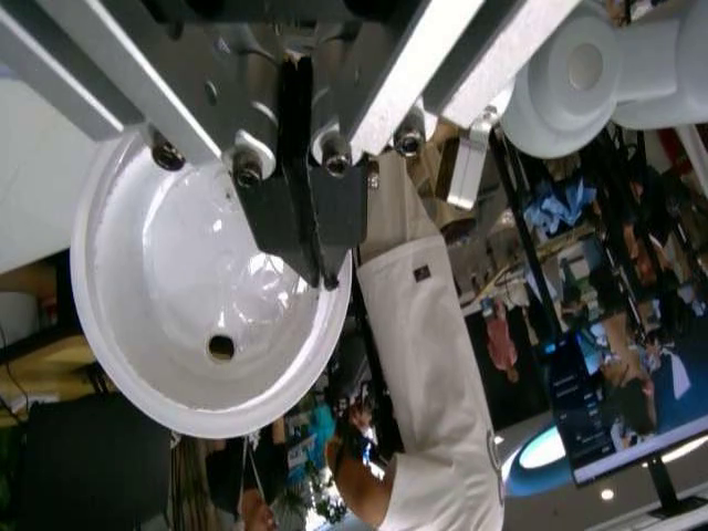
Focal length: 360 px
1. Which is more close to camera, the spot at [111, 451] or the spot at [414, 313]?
The spot at [414, 313]
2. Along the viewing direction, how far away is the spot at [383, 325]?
100.4 cm
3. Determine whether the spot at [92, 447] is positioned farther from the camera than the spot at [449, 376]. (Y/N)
Y
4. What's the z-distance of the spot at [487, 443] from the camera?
93.9 cm
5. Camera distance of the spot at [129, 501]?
127.6 cm
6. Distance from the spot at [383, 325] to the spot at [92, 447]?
99.0 cm
